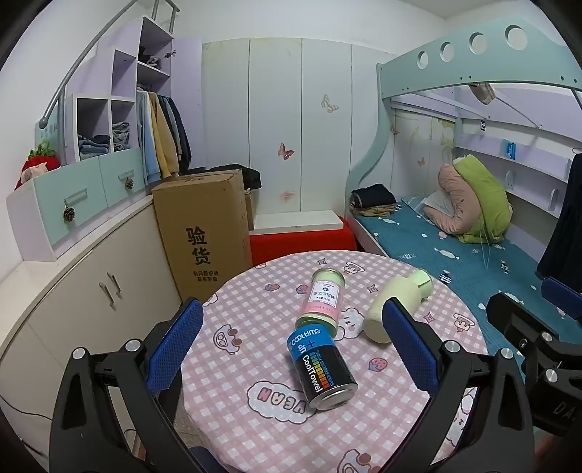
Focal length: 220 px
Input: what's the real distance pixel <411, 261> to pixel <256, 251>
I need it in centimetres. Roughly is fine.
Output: 100
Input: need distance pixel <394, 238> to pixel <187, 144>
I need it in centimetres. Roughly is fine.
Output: 158
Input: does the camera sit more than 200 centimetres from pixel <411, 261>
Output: No
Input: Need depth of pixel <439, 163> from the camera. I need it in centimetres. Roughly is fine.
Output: 178
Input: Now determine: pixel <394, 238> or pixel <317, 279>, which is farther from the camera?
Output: pixel <394, 238>
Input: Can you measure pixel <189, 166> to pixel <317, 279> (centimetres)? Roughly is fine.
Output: 158
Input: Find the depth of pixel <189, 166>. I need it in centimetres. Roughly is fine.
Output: 158
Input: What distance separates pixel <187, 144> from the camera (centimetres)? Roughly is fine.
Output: 144
